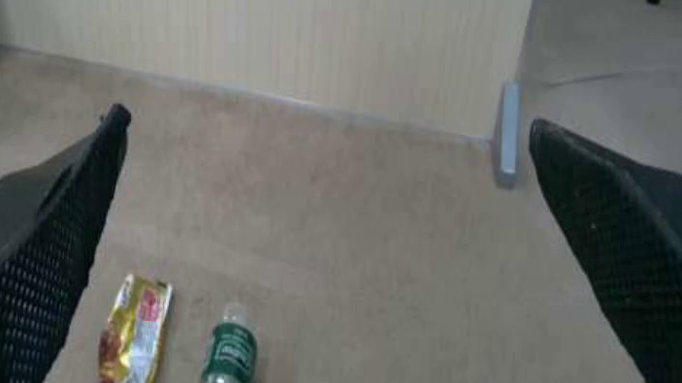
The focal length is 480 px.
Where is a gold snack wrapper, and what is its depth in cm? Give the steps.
Location: (134, 335)
Opposite edges: (99, 355), (156, 369)
Apparent size = sqrt((156 - 99)^2 + (369 - 355)^2) = 59 px
Actual size: about 7.1 cm
Depth = focal length * actual size / apparent size = 480 * 7.1 / 59 = 57.8 cm
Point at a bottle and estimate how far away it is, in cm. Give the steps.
Location: (227, 373)
Opposite edges: (203, 370), (252, 377)
Apparent size = sqrt((252 - 203)^2 + (377 - 370)^2) = 49 px
Actual size: about 5.5 cm
Depth = focal length * actual size / apparent size = 480 * 5.5 / 49 = 53.9 cm
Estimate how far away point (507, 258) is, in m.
0.790
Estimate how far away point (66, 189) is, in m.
0.094
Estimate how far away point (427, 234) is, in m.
0.822
